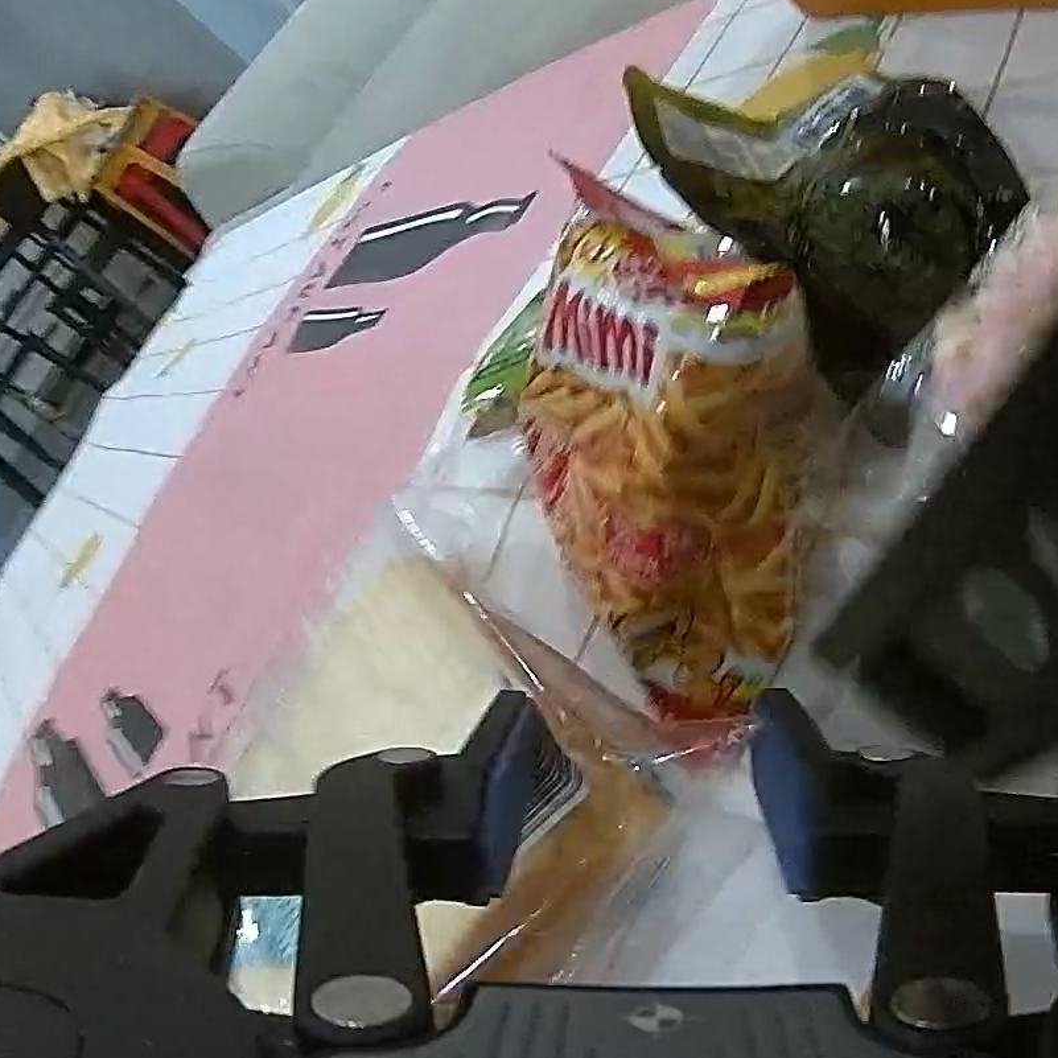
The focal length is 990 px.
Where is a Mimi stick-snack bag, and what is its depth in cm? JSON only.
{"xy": [670, 445], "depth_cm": 15.4}
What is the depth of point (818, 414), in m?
0.171
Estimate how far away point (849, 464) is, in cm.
18.7
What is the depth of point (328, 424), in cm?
40.5
